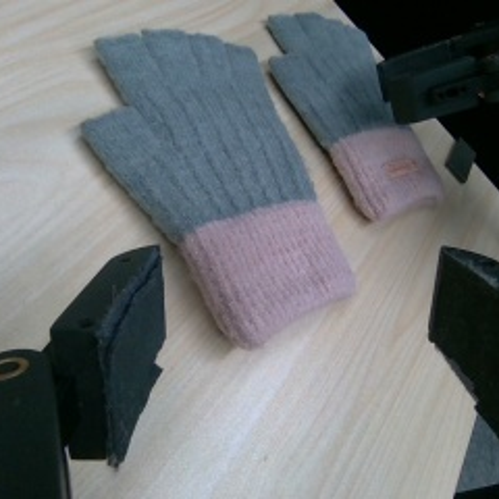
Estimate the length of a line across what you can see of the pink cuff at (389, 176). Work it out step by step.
True size ~ 5.2 cm
Edge pixels: (367, 131), (406, 209)
Apparent size = sqrt((406 - 367)**2 + (209 - 131)**2) = 87 px
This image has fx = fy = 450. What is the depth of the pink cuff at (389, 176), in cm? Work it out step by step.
Distance from the camera = focal length * true size / apparent size = 450 * 5.2 / 87 = 26.9 cm
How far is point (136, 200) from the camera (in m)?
0.186
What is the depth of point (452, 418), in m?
0.235
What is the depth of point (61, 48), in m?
0.202
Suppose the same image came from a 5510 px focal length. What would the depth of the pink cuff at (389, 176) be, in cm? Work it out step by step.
Distance from the camera = focal length * true size / apparent size = 5510 * 5.2 / 87 = 329.3 cm
